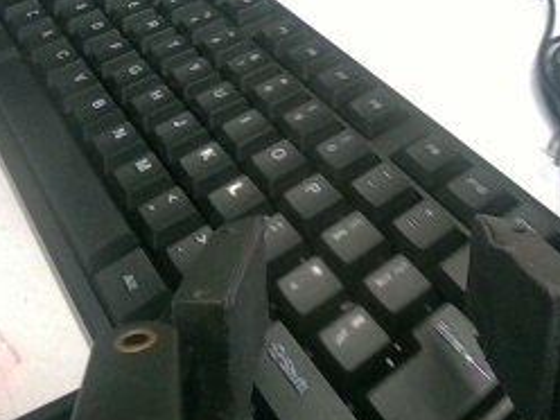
Range to the spot at pixel <238, 353> (cm)?
approximately 7.6cm
Work out how far the spot at pixel <319, 328> is from the camera's viewpoint. Report lengths in cm.
approximately 12.8cm
Out of the spot at pixel <184, 224> and the spot at pixel <170, 129>, which is closer in?
the spot at pixel <184, 224>
What's the depth to the spot at pixel <353, 414> (cm)?
approximately 11.6cm
